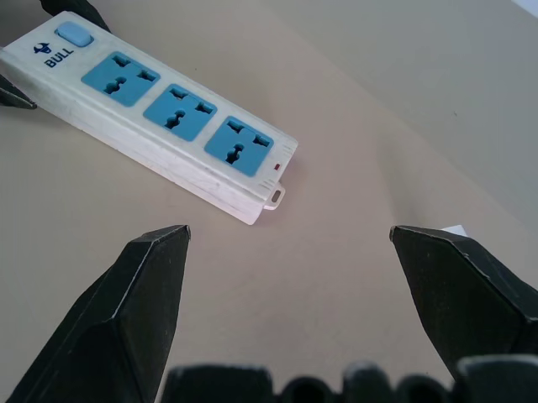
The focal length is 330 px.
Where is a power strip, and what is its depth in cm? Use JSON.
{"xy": [79, 71], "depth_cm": 20.0}
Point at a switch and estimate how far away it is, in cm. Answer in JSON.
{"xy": [70, 31], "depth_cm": 20.7}
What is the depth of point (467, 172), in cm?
33.4
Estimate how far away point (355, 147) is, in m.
0.296
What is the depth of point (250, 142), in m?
0.216
